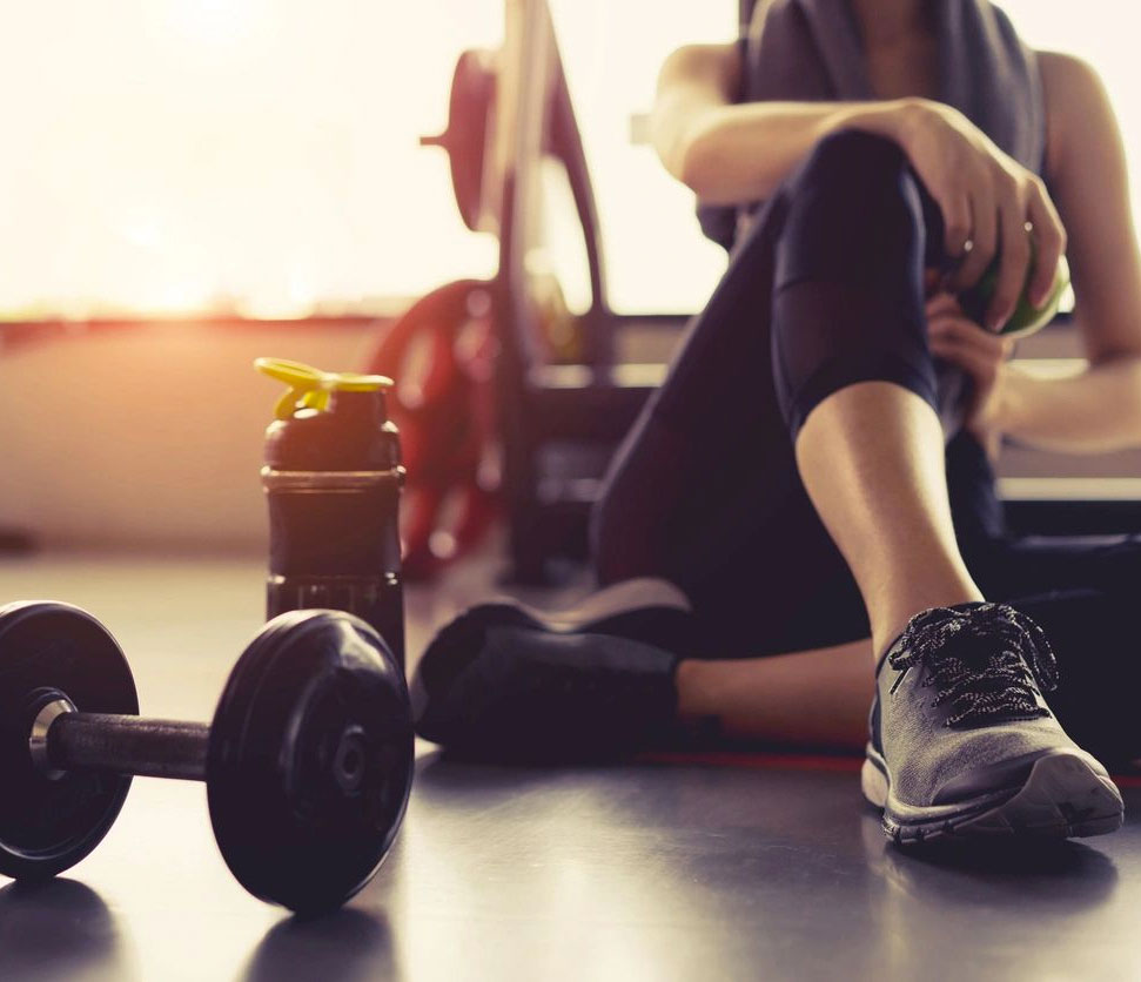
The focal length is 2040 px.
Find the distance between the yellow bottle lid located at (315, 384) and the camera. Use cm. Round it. 134 cm.
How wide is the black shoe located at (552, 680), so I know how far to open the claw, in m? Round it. 0.11 m.
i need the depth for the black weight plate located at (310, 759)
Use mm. 1053 mm.
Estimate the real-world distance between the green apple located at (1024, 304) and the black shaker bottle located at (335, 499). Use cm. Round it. 50 cm.
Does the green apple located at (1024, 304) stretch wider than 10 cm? No.
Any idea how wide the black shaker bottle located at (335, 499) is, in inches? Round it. 3 in.
